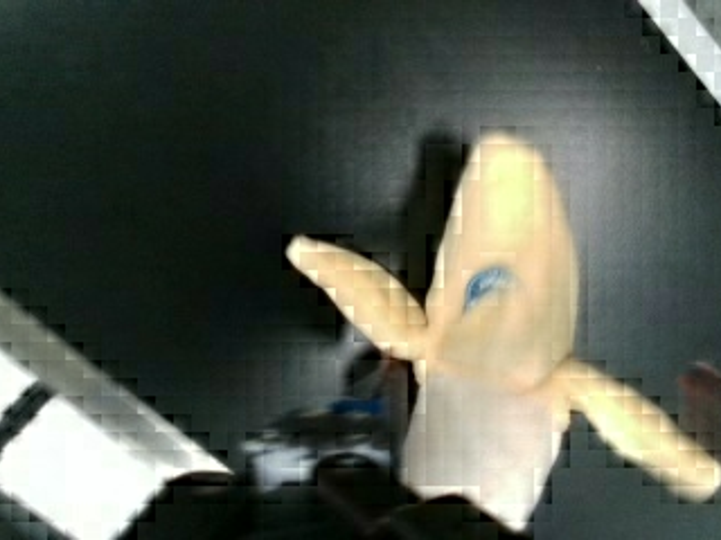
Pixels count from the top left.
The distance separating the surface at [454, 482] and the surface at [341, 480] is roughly 14 cm.
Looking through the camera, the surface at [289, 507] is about 11 cm away.
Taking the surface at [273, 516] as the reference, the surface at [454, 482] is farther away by 13 cm.
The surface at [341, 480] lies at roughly 10 cm from the camera.
